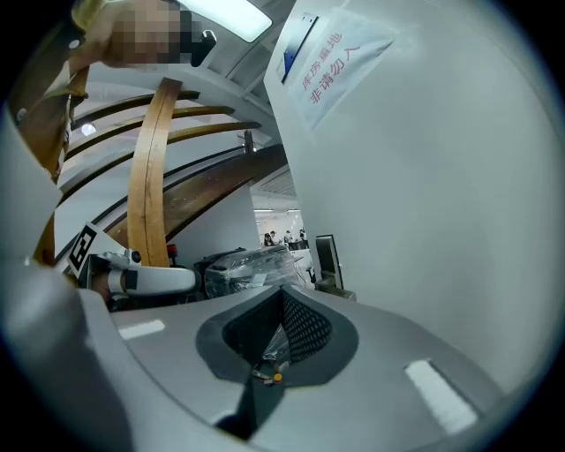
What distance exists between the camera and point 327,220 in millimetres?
340

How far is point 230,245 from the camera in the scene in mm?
2126

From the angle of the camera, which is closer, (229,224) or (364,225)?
(364,225)

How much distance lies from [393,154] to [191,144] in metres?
2.823

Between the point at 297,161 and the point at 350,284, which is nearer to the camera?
the point at 350,284

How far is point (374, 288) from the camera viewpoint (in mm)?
230

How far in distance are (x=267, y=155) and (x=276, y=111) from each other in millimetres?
873

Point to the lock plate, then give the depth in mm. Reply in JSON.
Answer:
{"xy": [324, 257], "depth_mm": 359}

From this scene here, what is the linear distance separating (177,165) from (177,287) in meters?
2.397

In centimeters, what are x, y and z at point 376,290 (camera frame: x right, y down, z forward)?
(19.4, 13.8, 22.7)

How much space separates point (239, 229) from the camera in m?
2.358

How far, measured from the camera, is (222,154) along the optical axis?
2.462 meters

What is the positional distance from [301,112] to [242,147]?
3007 millimetres

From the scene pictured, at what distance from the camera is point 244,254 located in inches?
39.22

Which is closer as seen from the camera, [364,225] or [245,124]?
[364,225]

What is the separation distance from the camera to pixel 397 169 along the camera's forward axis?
0.531 feet

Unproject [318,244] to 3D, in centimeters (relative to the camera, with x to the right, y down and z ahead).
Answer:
(10.4, 6.1, 38.4)

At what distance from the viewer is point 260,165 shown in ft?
3.909
